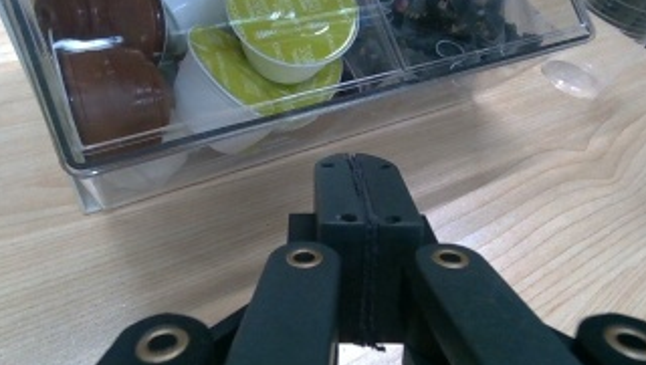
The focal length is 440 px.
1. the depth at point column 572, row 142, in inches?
I'd estimate 12.0 in.
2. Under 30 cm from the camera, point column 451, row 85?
yes
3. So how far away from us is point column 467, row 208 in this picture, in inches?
Roughly 9.8 in from the viewpoint.
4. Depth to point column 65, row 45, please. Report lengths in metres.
The depth is 0.145 m.
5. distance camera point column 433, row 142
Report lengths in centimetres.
Roughly 28.0 cm.
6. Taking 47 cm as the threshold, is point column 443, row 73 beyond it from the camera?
no
